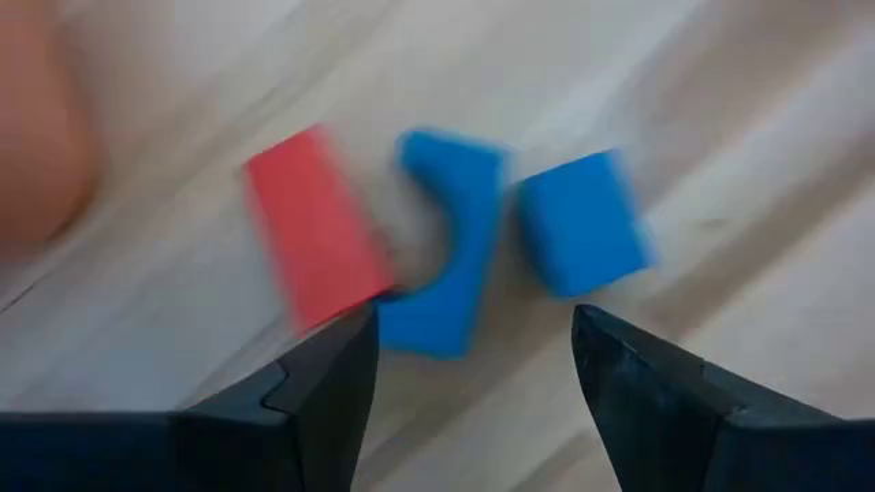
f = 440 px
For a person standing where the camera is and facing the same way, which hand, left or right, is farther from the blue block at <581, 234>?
left
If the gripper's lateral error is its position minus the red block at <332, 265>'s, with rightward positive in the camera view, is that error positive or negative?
positive
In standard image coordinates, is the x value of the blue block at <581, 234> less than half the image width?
no
